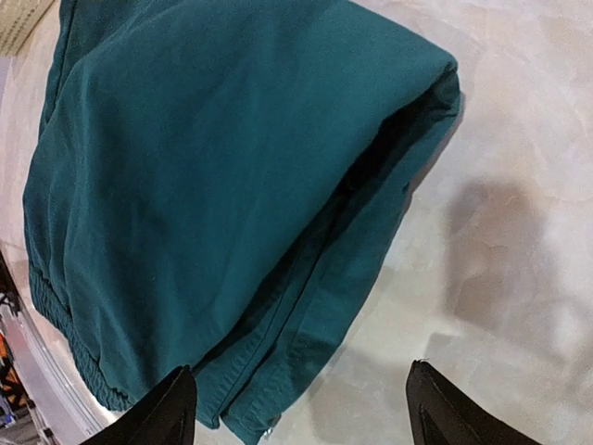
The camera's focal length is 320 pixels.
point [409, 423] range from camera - 129 mm
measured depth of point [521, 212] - 101 mm
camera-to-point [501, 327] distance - 108 mm
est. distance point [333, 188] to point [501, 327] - 91 mm
